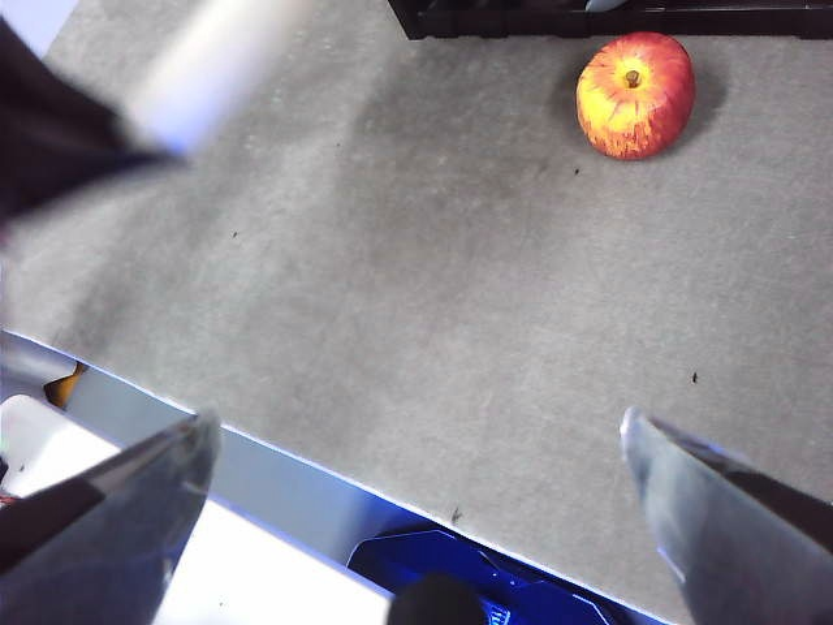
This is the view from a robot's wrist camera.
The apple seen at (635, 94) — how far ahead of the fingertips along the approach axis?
approximately 25.4 cm

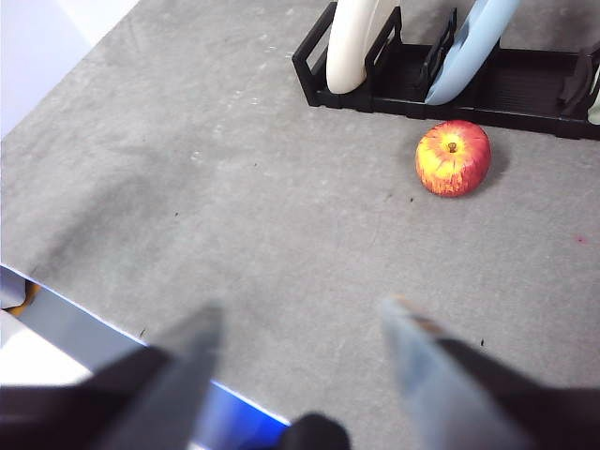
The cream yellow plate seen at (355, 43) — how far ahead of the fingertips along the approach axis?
approximately 37.4 cm

